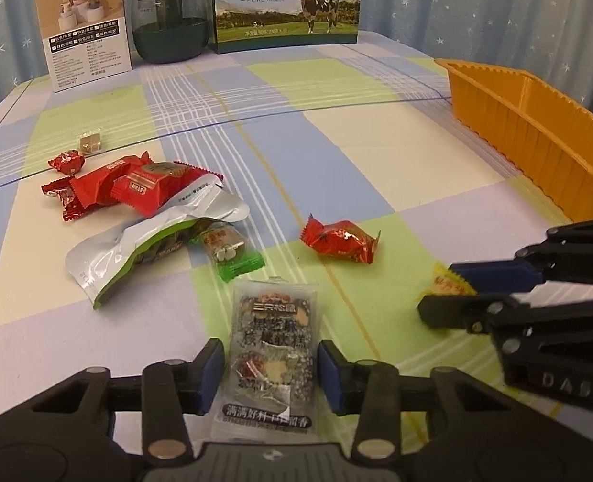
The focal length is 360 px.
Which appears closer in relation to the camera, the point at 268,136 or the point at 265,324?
the point at 265,324

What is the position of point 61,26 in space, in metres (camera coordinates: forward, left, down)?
(0.369, 0.335, -0.324)

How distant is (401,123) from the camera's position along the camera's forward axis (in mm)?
362

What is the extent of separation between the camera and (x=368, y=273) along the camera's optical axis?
8.31 inches

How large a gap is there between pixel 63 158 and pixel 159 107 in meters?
0.138

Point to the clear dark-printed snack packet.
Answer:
(272, 341)

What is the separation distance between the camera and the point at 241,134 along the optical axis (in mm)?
319

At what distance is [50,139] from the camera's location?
1.039 ft

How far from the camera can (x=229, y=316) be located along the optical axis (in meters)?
0.183

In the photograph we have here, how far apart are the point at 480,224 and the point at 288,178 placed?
0.154 metres

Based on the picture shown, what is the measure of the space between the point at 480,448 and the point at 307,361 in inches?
3.61

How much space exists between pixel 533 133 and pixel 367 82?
242 mm

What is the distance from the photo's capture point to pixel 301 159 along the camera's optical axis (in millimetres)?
294

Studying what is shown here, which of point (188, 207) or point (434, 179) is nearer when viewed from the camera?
point (188, 207)

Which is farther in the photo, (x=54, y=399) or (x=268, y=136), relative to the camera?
(x=268, y=136)

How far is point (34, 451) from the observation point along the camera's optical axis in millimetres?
45

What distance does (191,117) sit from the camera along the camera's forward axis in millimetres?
343

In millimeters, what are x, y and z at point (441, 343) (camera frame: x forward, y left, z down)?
(178, -80, 55)
